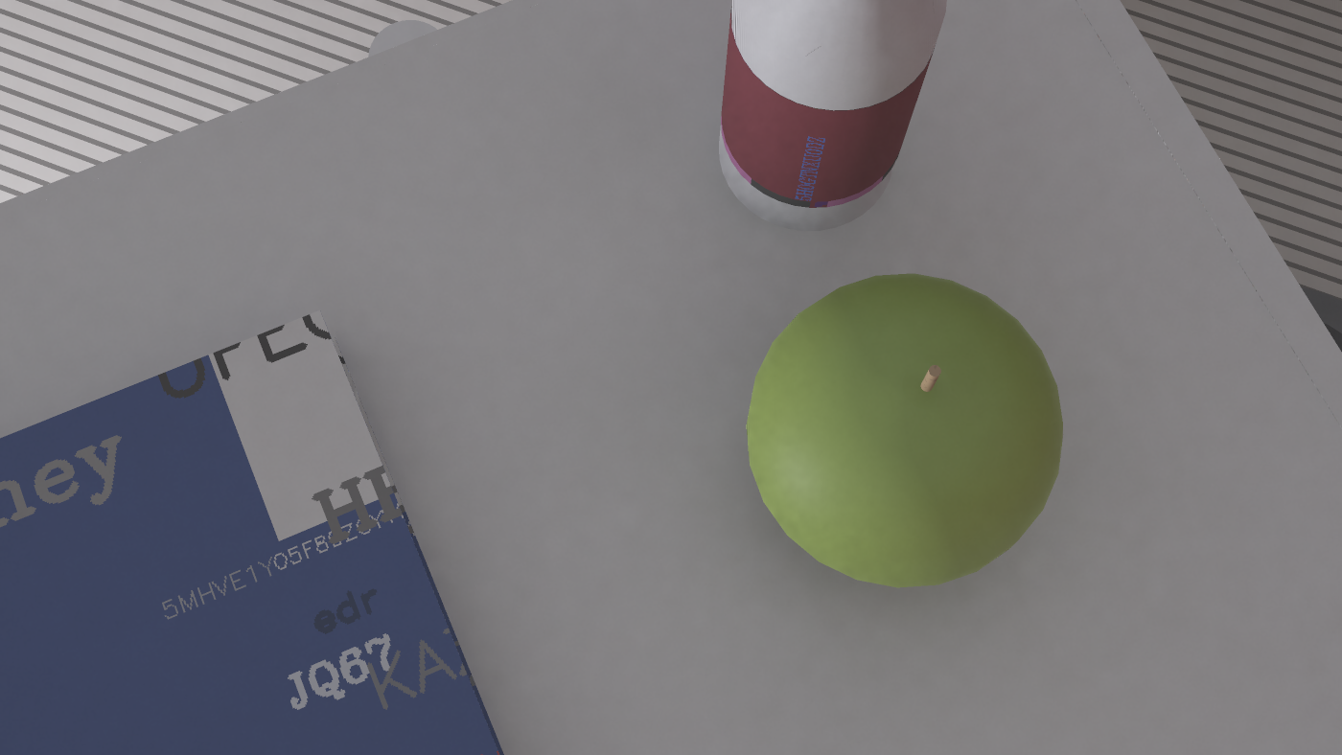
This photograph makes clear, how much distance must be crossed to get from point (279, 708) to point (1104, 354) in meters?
0.220

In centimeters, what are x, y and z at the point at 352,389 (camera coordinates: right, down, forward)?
(-8.0, 0.3, 39.9)

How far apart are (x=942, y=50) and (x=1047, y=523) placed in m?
0.133

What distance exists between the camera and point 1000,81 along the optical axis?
430 mm

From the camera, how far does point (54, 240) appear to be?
0.412 metres

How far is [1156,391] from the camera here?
1.322ft

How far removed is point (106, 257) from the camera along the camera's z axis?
41.1 centimetres

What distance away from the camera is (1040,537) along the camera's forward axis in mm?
391

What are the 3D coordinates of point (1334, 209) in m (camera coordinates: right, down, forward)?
(0.385, -0.097, 0.920)

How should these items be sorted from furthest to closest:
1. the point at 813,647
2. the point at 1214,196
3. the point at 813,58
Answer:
the point at 1214,196 → the point at 813,647 → the point at 813,58

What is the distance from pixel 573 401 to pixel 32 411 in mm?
135

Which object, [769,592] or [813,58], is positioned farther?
[769,592]

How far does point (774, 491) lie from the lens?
0.352 meters

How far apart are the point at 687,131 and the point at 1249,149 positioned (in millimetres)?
611

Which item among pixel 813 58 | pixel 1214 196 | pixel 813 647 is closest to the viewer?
pixel 813 58

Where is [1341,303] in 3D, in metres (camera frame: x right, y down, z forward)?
(0.359, -0.040, 0.850)

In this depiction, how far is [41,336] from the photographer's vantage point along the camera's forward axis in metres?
0.404

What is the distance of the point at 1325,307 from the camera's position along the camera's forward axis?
849 mm

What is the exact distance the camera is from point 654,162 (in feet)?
1.382

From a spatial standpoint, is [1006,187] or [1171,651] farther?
[1006,187]

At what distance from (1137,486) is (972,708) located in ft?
0.231

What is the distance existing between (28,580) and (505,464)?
0.372 feet

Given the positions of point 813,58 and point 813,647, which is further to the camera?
point 813,647
